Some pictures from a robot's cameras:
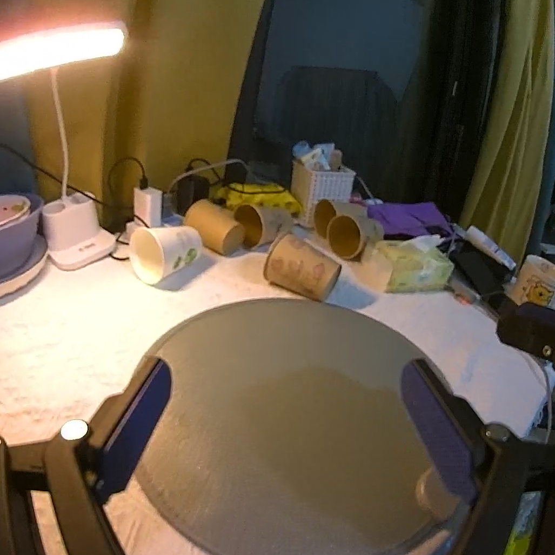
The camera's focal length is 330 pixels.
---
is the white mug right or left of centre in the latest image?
right
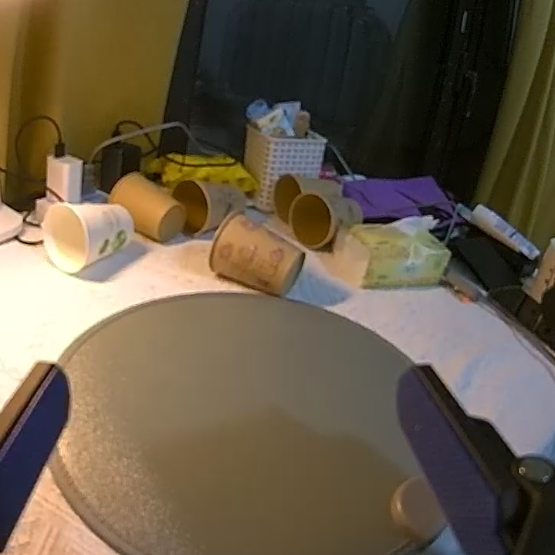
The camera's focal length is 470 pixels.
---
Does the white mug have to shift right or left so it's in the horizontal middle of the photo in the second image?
right
